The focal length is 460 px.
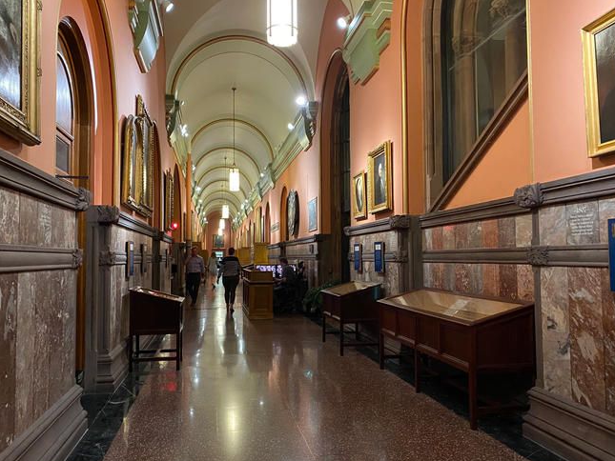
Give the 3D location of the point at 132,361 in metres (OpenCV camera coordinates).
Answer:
(-2.02, 1.51, 5.23)

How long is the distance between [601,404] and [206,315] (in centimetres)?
863

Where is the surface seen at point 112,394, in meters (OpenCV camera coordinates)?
(-1.89, 1.59, 4.40)

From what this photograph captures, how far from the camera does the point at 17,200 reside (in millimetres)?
2516

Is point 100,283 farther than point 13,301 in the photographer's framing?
Yes

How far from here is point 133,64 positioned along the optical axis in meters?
6.20

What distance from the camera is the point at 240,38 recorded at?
1128cm

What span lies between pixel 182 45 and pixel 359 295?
272 inches

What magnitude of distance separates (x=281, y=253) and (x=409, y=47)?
10.2 m

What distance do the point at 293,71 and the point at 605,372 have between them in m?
10.4

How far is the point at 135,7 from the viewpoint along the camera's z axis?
5806 millimetres

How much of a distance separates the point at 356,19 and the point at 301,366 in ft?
16.2

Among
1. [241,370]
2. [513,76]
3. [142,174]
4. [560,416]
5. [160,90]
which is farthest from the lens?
[160,90]

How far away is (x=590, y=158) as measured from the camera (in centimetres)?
294

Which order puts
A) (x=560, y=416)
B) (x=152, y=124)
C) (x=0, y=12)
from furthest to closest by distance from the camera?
(x=152, y=124), (x=560, y=416), (x=0, y=12)

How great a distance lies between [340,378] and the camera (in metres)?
4.94

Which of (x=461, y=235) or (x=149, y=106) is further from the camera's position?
(x=149, y=106)

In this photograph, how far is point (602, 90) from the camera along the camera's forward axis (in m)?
2.83

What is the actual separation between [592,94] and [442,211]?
7.67 ft

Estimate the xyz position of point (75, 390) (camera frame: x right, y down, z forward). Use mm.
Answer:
(-1760, 1213, 3450)

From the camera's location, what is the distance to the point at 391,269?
6.04 m

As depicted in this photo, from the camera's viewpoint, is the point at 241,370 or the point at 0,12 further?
the point at 241,370

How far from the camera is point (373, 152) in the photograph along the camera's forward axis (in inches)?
266
